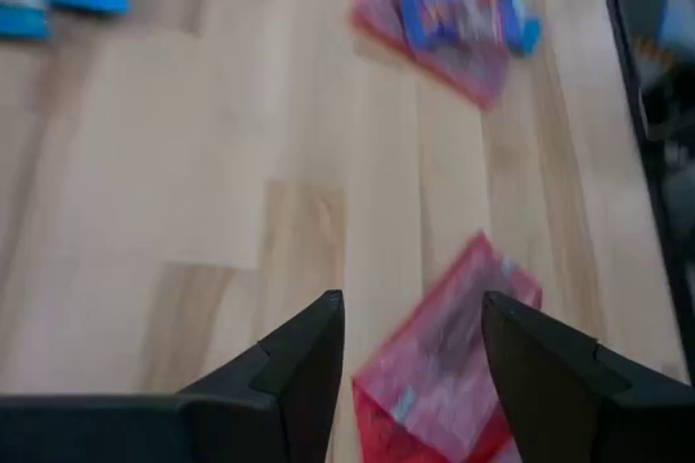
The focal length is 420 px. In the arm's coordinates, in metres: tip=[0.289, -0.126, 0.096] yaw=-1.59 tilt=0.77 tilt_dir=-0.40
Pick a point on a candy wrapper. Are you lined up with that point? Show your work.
Candy wrapper: pixel (426, 400)
Going straight down, the gripper lands at: (325, 345)
Error right in the image ≈ 0.050 m
Error up in the image ≈ -0.025 m
Image right, in the arm's axes = (cos(yaw), sin(yaw)) = (cos(-1.59), sin(-1.59)) = (-0.019, -1.000)
Image up, in the arm's axes = (-sin(yaw), cos(yaw)) = (1.000, -0.019)
Move = error right · image right + error up · image up = 0.050 · (-0.019, -1.000) + (-0.025) · (1.000, -0.019) = (-0.026, -0.050) m
Target = tip + move = (0.289, -0.126) + (-0.026, -0.050) = (0.263, -0.176) m
Distance to move = √((-0.026)² + (-0.050)²) = 0.056 m
Lined up (within 0.02 m)? 0.056 ≥ 0.02, so no
